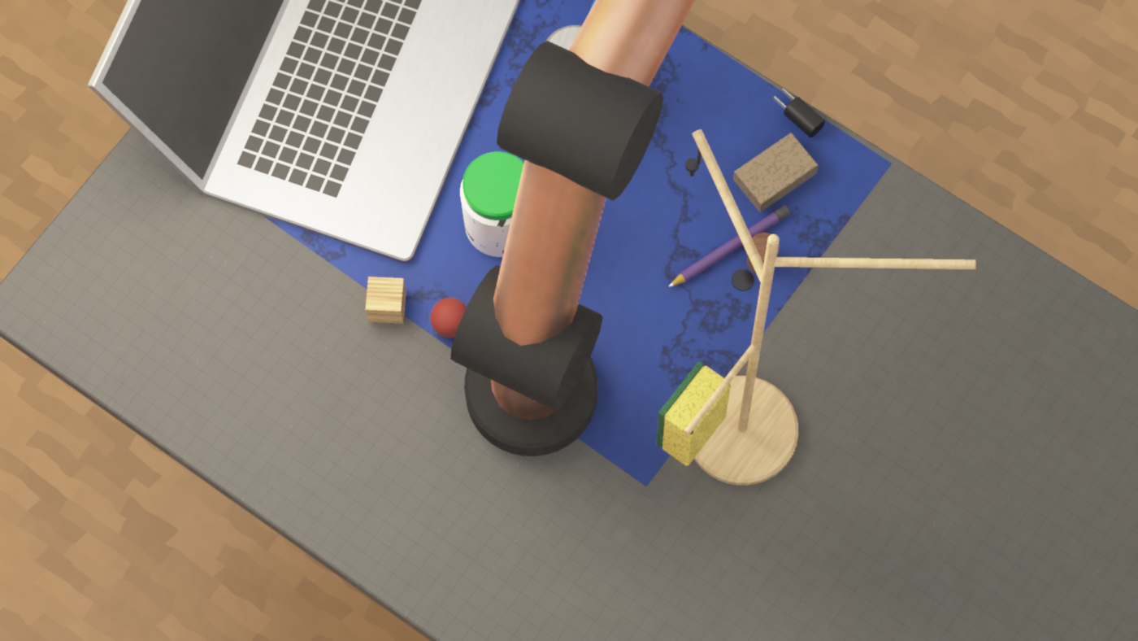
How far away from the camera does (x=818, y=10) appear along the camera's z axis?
3.659 meters

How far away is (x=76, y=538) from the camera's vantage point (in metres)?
3.405

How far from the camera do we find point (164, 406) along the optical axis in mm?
2540

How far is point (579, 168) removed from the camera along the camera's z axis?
7.006ft

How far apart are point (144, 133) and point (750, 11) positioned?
136.1cm

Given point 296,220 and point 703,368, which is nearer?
point 703,368

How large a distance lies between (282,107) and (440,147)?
0.171 metres

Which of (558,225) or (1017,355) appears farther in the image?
(1017,355)

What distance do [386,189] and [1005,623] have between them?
0.759 meters

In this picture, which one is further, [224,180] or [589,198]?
[224,180]

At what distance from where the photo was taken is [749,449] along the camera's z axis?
8.203 ft

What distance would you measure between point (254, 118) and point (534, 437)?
18.10 inches

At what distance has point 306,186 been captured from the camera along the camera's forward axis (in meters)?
2.604

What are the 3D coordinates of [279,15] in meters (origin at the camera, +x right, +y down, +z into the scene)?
(-0.304, -0.320, 2.667)

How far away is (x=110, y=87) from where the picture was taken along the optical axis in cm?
245.6

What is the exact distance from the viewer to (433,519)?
8.188 feet

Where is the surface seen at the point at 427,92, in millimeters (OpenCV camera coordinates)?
(-147, -237, 2640)
